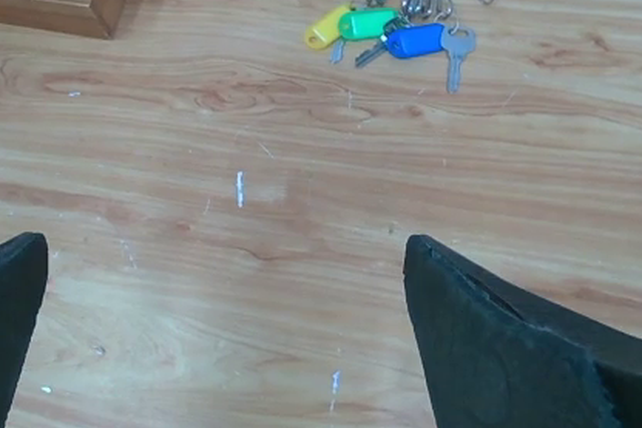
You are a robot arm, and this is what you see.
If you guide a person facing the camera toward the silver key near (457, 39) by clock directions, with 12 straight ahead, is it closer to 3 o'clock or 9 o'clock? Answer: 9 o'clock
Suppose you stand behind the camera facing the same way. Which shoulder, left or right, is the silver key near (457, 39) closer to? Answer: Right
